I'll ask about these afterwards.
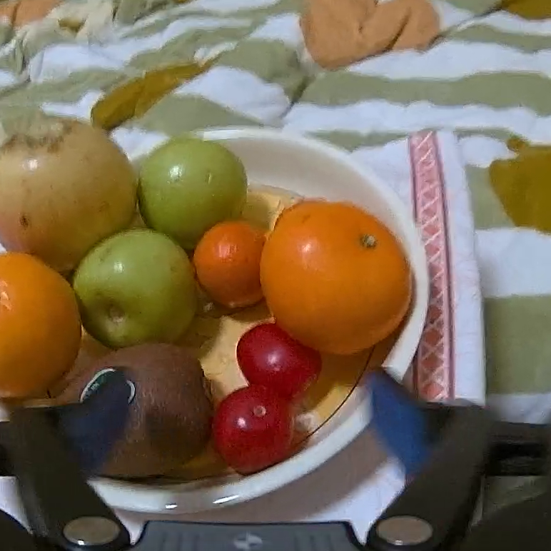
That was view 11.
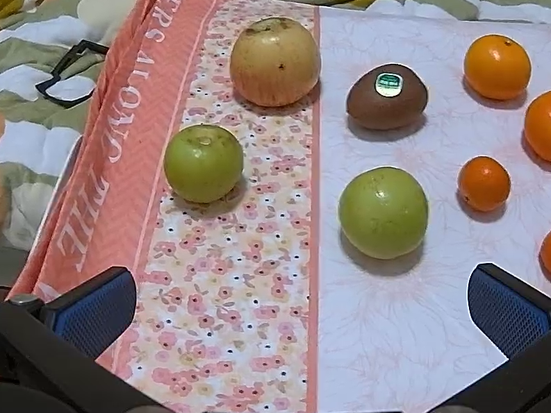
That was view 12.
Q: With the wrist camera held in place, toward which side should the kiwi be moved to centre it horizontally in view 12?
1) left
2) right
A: 1
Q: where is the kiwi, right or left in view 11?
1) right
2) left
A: 2
